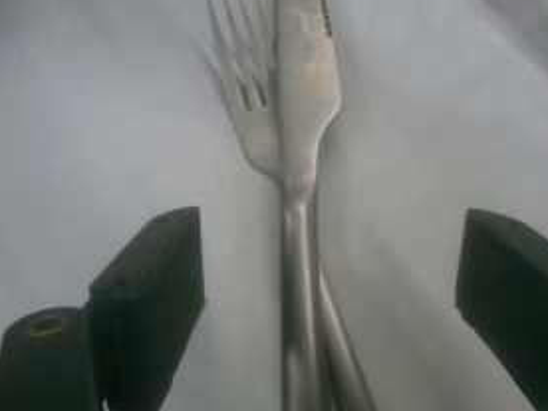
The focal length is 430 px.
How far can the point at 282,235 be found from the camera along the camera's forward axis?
131 mm

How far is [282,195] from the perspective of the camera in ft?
0.43

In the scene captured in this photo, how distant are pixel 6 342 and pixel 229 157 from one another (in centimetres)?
10.0

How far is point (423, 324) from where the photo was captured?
0.13m

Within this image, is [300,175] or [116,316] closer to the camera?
[116,316]

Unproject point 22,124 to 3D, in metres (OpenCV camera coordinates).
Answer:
(-0.096, -0.031, 0.168)

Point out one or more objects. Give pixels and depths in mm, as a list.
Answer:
- steel knife [304,88]: 138 mm
- steel fork [243,98]: 159 mm

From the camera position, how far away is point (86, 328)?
0.07 meters

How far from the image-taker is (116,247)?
0.15 meters

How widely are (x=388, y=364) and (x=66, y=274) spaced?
0.11 m

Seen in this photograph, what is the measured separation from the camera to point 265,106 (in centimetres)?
15.6

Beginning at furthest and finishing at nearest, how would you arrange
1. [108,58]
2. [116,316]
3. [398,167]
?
[108,58] > [398,167] > [116,316]

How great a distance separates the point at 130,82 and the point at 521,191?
0.14 metres

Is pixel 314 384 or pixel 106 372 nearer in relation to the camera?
pixel 106 372

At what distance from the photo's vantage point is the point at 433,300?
12.9 centimetres

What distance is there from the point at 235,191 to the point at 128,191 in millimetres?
38

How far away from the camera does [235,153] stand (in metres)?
0.15

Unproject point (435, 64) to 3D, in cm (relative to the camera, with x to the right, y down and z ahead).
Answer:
(5.8, -5.1, 15.3)
